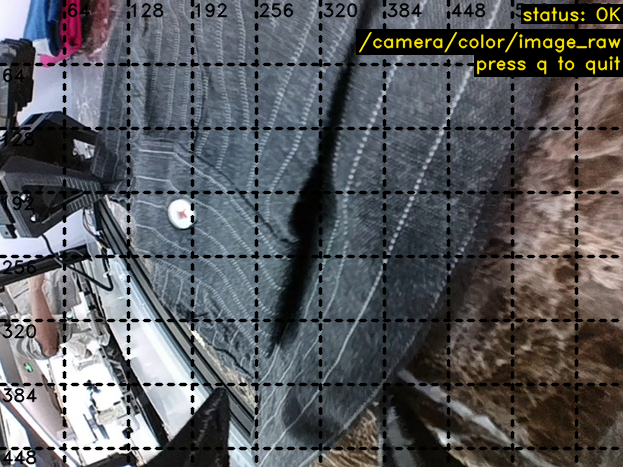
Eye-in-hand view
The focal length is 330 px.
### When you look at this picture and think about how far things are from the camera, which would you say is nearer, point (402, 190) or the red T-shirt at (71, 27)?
Point (402, 190).

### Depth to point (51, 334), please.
45.0 in.

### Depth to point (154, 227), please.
5.3 in.

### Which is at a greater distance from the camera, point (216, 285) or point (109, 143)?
Point (109, 143).

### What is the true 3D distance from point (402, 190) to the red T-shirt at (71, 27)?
18.7 in.

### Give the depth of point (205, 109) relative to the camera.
4.0 in.

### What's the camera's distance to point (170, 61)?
4.6 in.

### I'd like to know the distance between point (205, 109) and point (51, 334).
62.2 in.

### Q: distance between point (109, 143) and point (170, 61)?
5.0 in.

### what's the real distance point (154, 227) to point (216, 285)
1.6 in.

